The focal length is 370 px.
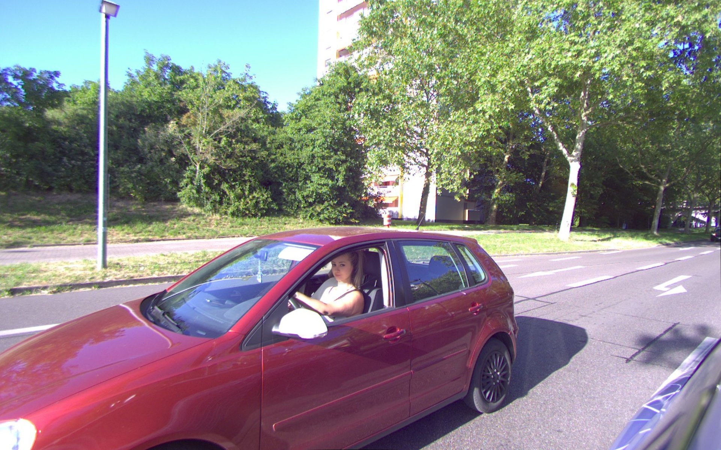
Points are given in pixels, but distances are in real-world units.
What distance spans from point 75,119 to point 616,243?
32162mm

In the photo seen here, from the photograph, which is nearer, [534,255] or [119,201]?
[534,255]

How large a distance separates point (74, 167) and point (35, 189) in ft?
6.11

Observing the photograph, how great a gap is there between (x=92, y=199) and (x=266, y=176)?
8.49 metres

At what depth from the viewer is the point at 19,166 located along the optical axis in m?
16.9

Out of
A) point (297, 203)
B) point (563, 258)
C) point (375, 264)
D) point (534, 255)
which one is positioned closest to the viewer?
point (375, 264)

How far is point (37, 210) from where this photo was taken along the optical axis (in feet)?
51.4

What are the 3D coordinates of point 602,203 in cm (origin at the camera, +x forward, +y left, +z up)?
(5072, -3364, 223)

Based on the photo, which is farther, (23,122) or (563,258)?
(23,122)

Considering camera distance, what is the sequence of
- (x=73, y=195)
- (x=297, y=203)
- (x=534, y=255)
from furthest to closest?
(x=297, y=203), (x=73, y=195), (x=534, y=255)

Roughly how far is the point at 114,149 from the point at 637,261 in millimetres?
24724

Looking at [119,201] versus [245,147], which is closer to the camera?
[119,201]

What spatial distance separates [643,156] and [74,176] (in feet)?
155

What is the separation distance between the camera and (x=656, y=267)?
13.0 meters

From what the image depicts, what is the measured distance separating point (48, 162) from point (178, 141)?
5783mm

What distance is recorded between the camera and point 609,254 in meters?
17.2

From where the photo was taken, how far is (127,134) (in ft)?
67.6

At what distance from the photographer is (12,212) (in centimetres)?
1532

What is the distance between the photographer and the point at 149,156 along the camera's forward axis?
64.1 ft

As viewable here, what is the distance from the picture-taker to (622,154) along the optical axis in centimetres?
3942

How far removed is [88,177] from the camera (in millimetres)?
18058

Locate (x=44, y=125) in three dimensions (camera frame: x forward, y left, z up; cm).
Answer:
(1749, 1462, 432)

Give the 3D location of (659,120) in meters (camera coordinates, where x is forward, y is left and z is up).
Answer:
(23.63, -19.23, 6.13)
